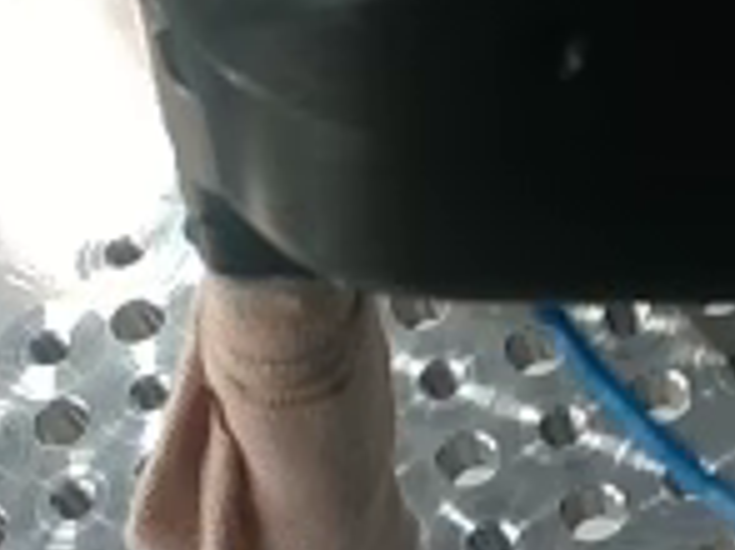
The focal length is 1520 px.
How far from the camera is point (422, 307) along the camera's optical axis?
0.760 ft

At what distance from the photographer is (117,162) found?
265mm

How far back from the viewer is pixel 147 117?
269mm

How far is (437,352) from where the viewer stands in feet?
0.74

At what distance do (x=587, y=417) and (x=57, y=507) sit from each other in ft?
0.26

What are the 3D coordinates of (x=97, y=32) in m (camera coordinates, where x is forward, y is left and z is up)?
(0.284, 0.048, 0.043)

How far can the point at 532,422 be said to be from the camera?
215mm

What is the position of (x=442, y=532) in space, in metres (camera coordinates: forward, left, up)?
(0.208, -0.010, -0.036)

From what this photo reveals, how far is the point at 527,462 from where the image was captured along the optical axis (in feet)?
0.69

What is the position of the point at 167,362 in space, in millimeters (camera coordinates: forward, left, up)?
(237, 31, -14)

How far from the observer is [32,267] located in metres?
0.26

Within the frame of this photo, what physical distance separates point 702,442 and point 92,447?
9.1 cm

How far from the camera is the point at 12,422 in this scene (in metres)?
0.24

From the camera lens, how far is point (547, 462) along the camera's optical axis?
210mm
